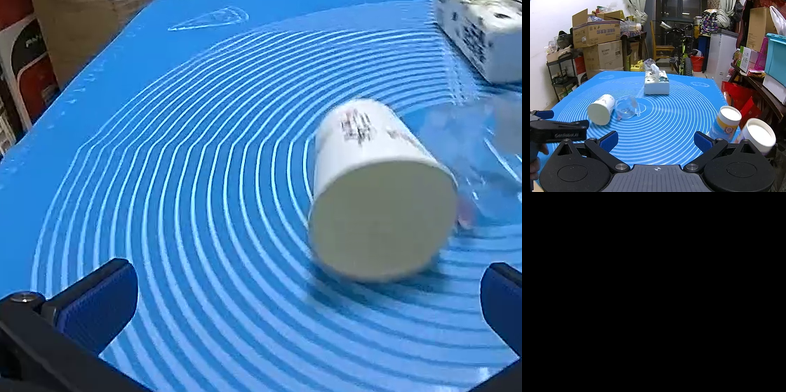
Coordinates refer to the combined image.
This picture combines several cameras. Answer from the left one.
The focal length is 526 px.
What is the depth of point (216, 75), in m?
0.44
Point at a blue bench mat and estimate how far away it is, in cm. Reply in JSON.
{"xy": [186, 131], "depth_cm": 36.9}
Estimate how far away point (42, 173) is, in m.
0.34
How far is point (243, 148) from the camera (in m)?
0.34
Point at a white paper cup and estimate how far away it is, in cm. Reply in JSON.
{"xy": [378, 191], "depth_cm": 22.1}
